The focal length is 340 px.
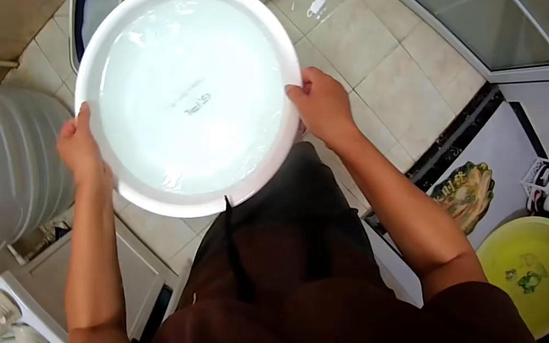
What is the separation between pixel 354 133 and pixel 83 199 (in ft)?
1.196

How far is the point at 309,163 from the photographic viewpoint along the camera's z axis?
0.796m

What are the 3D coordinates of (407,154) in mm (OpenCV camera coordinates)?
(581, -61, 1399)

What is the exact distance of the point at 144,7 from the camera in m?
0.444

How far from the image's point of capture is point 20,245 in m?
1.140

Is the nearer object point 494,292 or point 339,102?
point 494,292

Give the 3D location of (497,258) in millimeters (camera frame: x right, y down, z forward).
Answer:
(1203, 534, 1525)

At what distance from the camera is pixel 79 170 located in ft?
1.344

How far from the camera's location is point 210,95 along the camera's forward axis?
56.5 centimetres

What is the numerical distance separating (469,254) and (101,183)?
0.481m

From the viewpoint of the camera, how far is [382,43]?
1.292 m

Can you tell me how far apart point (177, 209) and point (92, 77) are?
245mm

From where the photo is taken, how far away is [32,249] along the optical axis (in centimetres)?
115.5

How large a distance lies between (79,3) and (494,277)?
8.174 ft

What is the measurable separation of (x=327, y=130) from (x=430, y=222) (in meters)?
0.165

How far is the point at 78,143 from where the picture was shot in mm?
413

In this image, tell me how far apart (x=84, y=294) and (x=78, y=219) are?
3.98 inches

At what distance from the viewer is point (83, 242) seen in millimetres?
390

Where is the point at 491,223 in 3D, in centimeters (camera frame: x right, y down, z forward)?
(114.2, 32.9, 152.6)
